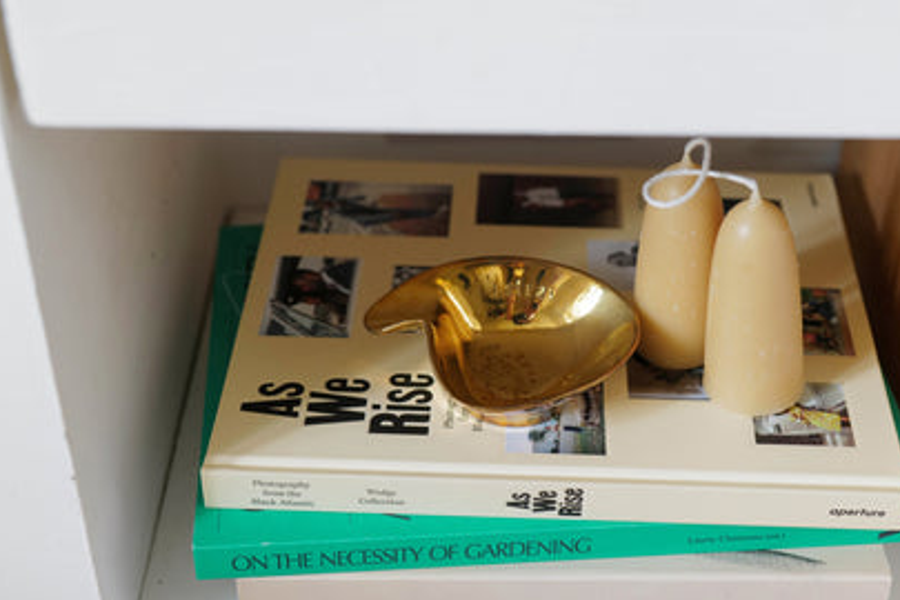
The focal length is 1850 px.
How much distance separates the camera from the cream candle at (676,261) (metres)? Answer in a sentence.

Looking through the camera, the cream candle at (676,261) is about 0.715 m away.

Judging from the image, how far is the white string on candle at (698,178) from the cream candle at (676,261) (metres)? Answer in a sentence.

The Euclidean distance from the white string on candle at (698,178) to the cream candle at (676,261) measures 0.041 m.

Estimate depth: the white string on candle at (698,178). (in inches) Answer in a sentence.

From the viewpoint of this photo, the white string on candle at (698,178) is 27.1 in away.

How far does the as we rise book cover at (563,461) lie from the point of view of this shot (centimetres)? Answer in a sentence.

From the lens, the as we rise book cover at (563,461) is about 69.1 cm away.

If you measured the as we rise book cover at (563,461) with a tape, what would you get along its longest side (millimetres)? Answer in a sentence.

At full length, the as we rise book cover at (563,461) measures close to 251 mm.

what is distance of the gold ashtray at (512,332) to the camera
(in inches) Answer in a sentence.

The camera sees the gold ashtray at (512,332) at a depth of 29.5 in.

